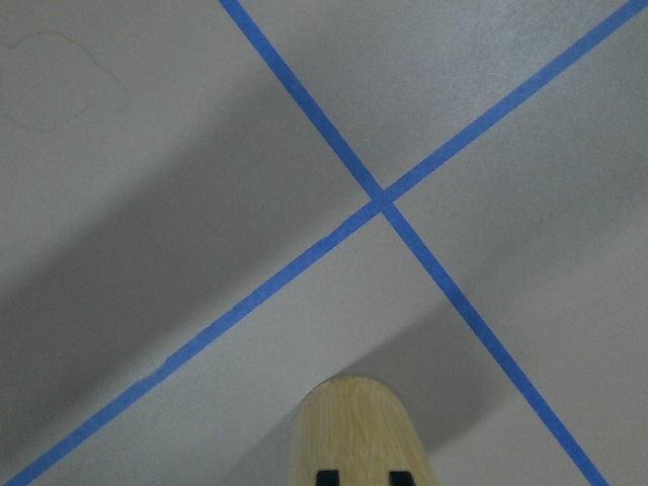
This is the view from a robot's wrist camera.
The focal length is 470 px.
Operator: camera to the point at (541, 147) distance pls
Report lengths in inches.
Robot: The camera is 12.2 in from the point at (541, 147).
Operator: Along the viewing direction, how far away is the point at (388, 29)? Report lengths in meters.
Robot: It's roughly 0.305 m from the lens.
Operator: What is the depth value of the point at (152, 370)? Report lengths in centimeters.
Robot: About 31.5 cm.
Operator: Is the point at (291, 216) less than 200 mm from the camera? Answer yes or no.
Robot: no
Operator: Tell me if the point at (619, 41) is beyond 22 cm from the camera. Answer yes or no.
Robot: yes
